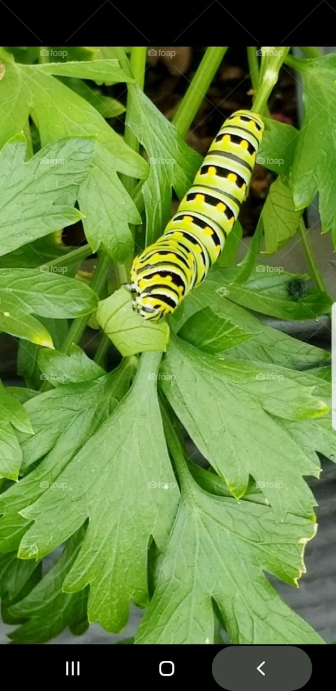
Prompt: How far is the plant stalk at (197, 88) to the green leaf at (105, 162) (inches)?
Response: 1.3 in

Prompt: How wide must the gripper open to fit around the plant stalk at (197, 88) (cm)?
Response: 0.4 cm

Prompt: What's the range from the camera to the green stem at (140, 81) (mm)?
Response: 198 mm

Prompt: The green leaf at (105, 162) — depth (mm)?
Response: 185 mm

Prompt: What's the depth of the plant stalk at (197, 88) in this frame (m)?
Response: 0.206 m

